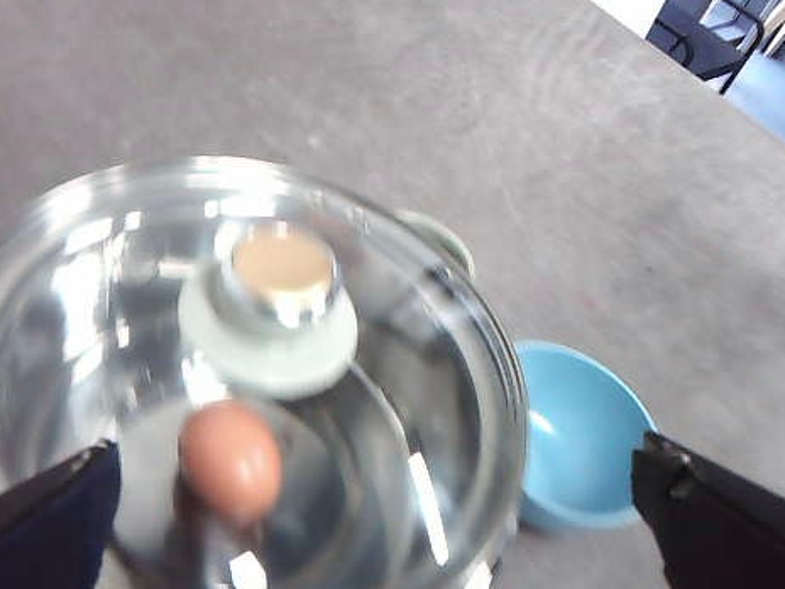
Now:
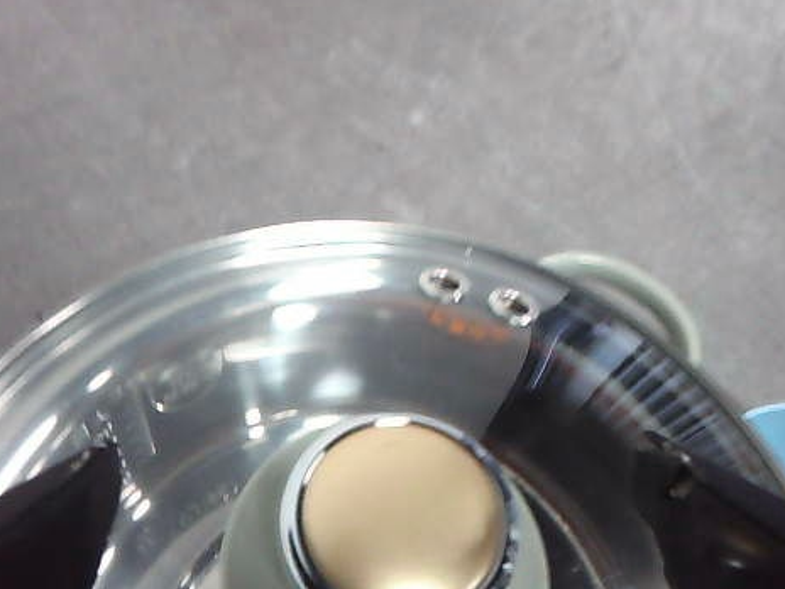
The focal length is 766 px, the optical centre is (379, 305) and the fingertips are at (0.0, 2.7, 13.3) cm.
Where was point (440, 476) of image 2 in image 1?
[302, 256]
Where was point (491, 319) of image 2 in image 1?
[345, 223]
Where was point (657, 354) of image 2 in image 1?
[445, 267]
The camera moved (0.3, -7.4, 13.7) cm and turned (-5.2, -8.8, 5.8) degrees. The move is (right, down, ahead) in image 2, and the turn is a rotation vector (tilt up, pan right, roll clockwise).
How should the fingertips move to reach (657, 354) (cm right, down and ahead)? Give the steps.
Same point in image 1: (445, 267)
Lens distortion: small
With the camera's turn undone = (445, 267) rotated by (5.2, 8.8, -5.8) degrees = (559, 182)
Parallax in y = 182 - 354 = -172 px
Pixels from centre = 182 - 305 = -123 px
Depth = (focal length · move down - pixels from centre · move ahead) / parallax = (766 · (-7.4) - (-123) · 13.7) / (-172) = (-5668.4 - (-1685.1)) / (-172) = -3983.3 / (-172) = 23.2 cm
Right of the camera = (x - centre x) · depth / focal length = (657 - 379) · 23.2 / 766 = 8.4 cm
Down from the camera = (y - centre y) · depth / focal length = (354 - 305) · 23.2 / 766 = 1.5 cm
From the fingertips = (right, down, depth) - fingertips = (8.4, 1.5, 23.2) - (0.0, 2.7, 13.3) = (8.4, -1.2, 9.9) cm
Would closing now pinch that exact spot? no
